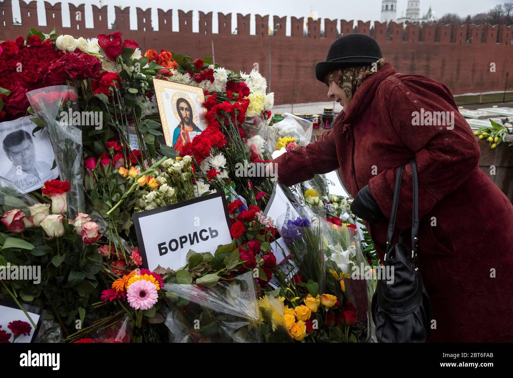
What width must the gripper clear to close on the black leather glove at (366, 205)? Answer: ~0.08 meters
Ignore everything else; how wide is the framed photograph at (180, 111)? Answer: ~0.19 meters
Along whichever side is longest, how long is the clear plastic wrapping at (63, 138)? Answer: ~0.43 meters
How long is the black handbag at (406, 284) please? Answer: ~0.58 meters
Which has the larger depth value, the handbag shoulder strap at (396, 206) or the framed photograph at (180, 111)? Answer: the framed photograph
